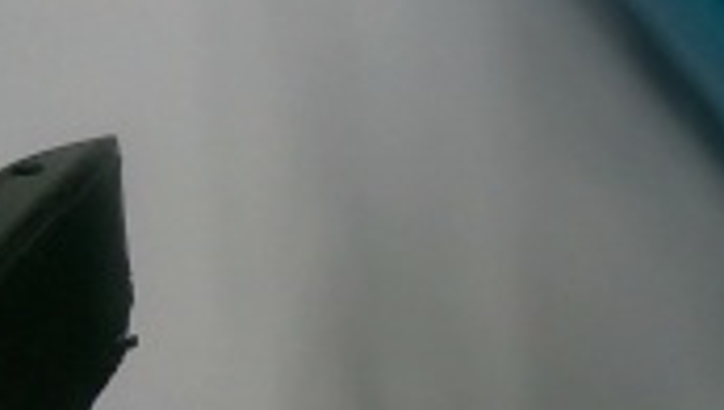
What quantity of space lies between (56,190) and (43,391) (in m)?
0.018

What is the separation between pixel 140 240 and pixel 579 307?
9.3cm

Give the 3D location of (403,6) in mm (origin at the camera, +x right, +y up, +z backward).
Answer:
(9, 41, -183)

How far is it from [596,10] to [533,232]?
0.160ft

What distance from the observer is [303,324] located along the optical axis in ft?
0.620

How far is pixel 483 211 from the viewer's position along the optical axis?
7.52 inches

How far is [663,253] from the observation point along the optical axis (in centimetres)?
19.8

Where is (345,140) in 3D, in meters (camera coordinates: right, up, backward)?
(-0.003, 0.013, -0.185)

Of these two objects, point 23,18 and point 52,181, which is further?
point 23,18

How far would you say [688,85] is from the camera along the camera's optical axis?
0.194m

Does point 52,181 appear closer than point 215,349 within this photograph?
Yes

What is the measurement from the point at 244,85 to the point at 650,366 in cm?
10.7

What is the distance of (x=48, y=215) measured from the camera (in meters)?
0.082

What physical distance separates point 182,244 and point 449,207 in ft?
0.181

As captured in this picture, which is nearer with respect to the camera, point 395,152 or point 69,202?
point 69,202

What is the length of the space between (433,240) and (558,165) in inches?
1.22

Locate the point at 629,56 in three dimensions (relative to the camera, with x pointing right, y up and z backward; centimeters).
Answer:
(5.7, 3.2, -19.1)

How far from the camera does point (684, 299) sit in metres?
0.200

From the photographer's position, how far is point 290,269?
18.7cm

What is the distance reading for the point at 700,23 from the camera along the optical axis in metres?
0.153

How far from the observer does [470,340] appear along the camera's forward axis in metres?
0.194
